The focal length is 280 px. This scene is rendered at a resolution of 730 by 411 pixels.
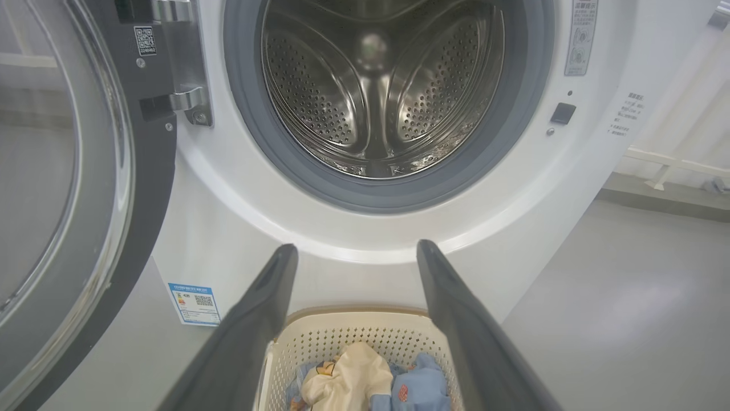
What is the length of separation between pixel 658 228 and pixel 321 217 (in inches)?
61.91

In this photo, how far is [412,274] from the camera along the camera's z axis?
1.428 ft

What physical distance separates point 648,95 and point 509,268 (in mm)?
272

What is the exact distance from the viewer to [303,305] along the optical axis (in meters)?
0.47

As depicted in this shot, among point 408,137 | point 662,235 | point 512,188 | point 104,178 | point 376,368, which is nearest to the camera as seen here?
point 104,178

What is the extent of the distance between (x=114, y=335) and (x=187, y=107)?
1.553ft

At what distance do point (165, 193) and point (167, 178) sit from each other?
0.050ft

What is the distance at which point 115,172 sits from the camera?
151mm

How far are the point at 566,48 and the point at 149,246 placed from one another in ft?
1.54

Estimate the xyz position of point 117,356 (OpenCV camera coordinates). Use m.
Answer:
(-0.420, 0.229, 0.458)

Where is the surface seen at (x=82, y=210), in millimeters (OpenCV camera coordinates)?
(-180, -7, 171)

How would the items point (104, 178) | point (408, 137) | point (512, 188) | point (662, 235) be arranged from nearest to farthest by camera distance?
point (104, 178)
point (512, 188)
point (408, 137)
point (662, 235)

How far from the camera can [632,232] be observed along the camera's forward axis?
1.11 metres

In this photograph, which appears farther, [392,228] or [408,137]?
[408,137]

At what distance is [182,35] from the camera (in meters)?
0.24

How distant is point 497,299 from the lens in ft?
1.59

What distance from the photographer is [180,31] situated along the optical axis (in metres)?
0.24

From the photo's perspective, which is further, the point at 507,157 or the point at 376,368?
the point at 376,368

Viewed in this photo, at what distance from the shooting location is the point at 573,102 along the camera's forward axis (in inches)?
12.26

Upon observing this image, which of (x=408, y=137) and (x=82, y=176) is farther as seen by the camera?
(x=408, y=137)

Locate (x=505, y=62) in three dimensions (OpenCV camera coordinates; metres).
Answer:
(0.156, -0.178, 0.307)

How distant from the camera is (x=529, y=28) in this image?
26.8 centimetres

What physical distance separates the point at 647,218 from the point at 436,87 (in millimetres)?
1340
